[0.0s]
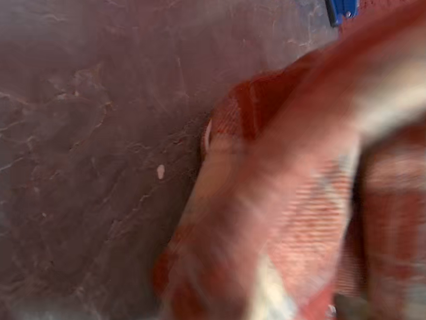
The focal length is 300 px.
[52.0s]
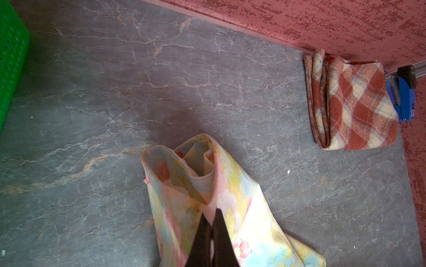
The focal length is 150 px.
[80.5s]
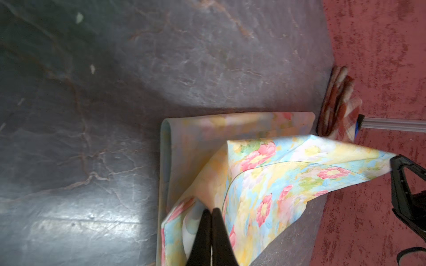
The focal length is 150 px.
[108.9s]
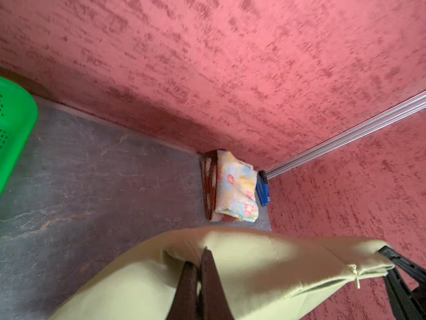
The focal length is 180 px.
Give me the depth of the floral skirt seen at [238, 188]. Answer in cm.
68.2 cm
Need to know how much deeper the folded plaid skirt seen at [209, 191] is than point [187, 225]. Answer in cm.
9.0 cm
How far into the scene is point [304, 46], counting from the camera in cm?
41.6 cm
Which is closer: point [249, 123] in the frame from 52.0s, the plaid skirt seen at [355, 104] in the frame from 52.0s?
point [249, 123] in the frame from 52.0s
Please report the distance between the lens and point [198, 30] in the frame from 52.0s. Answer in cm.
29.7 cm
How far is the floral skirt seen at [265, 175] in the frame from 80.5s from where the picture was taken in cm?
22.5 cm
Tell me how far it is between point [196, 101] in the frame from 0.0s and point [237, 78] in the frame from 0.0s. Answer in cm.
6.2 cm
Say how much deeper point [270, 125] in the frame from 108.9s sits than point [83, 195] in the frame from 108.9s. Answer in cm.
24.5 cm
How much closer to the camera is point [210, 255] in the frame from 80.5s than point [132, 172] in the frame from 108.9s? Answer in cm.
44.5 cm
